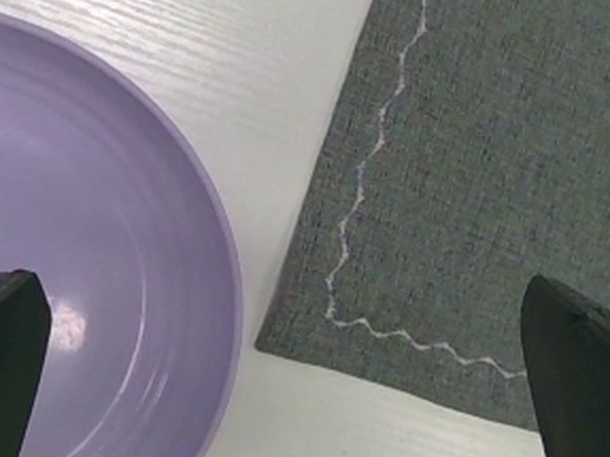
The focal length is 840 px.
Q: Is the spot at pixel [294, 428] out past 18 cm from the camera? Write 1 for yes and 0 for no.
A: 1
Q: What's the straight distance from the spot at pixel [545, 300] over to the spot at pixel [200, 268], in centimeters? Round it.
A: 17 cm.
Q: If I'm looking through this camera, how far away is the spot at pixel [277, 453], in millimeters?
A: 324 mm.
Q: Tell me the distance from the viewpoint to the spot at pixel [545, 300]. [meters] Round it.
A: 0.14 m.
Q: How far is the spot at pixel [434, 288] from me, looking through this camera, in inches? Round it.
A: 13 in.
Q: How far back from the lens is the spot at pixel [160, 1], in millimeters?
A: 283 mm.
